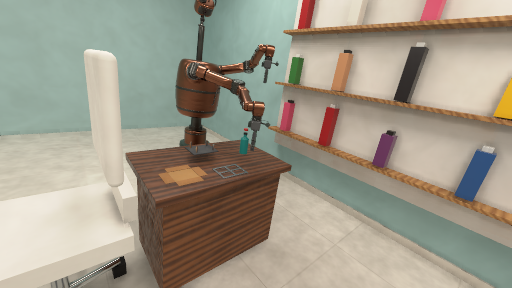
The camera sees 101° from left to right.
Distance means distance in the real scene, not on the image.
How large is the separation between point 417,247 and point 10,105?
528.6 cm

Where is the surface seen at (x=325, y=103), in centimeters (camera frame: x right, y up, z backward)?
(78.4, 45.7, -240.4)

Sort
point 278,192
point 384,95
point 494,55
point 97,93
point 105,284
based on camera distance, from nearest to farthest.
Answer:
1. point 97,93
2. point 105,284
3. point 494,55
4. point 384,95
5. point 278,192

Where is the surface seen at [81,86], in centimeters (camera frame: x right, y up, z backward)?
(-283.4, 93.4, -346.3)

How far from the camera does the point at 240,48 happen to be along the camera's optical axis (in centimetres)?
355.2

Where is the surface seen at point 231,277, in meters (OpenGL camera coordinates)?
(-0.168, -0.916, -1.463)

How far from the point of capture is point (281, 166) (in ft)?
5.001

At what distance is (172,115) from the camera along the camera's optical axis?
4578 millimetres

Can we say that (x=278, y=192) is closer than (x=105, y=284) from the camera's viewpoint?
No

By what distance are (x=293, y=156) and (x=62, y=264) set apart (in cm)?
248.1

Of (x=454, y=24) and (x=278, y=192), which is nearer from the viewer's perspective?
(x=454, y=24)

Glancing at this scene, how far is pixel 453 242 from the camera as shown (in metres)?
1.755

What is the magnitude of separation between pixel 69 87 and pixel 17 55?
2.092 ft

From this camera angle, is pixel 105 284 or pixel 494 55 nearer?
pixel 105 284

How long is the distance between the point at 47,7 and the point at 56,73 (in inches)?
34.61

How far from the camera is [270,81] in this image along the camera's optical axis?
3116 mm

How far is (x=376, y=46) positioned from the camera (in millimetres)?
1959

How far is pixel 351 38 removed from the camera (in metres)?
2.118

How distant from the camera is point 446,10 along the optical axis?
158.6 centimetres

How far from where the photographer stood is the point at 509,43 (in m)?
1.380

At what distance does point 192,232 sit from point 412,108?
1848 millimetres

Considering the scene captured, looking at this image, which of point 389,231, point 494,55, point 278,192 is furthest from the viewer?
point 278,192

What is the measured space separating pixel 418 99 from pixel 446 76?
0.229m
